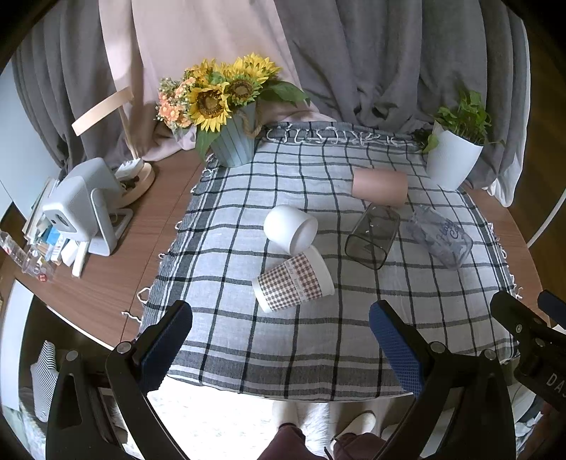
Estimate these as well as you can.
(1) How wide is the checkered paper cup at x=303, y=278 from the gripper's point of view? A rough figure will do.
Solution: The real width of the checkered paper cup at x=303, y=278 is roughly 6 cm.
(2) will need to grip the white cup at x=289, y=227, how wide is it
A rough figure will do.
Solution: Measured across, the white cup at x=289, y=227 comes to 8 cm.
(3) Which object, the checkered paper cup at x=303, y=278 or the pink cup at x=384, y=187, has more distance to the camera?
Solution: Measured from the camera, the farther of the checkered paper cup at x=303, y=278 and the pink cup at x=384, y=187 is the pink cup.
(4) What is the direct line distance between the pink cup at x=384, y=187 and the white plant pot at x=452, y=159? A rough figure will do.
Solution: The actual distance between the pink cup at x=384, y=187 and the white plant pot at x=452, y=159 is close to 23 cm.
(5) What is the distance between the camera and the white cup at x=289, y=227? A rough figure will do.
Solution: The camera sees the white cup at x=289, y=227 at a depth of 31 cm.
